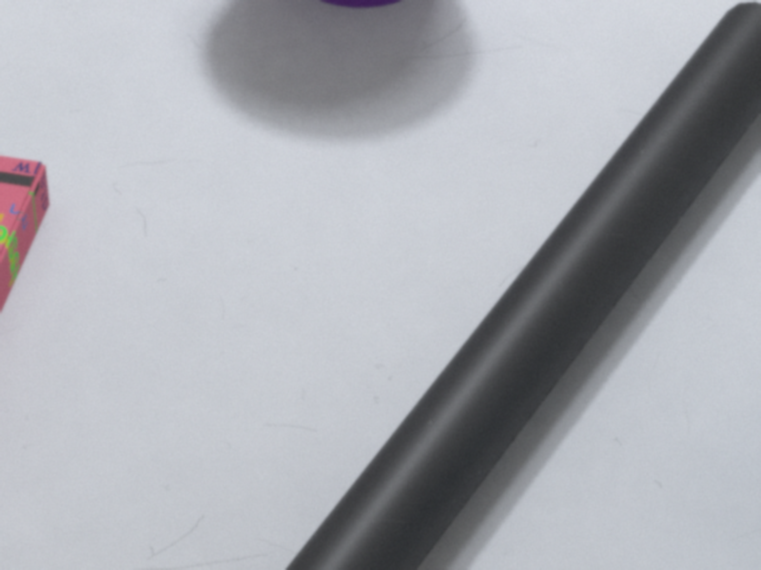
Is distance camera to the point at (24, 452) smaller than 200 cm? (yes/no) Yes.
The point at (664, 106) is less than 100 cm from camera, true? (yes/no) Yes.
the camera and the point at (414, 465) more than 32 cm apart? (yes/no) Yes.
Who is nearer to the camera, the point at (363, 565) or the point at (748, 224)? Pretty sure it's the point at (363, 565).
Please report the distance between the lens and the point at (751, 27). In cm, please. I'd say 87.7 cm.
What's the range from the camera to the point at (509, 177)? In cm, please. 87.1 cm or so.
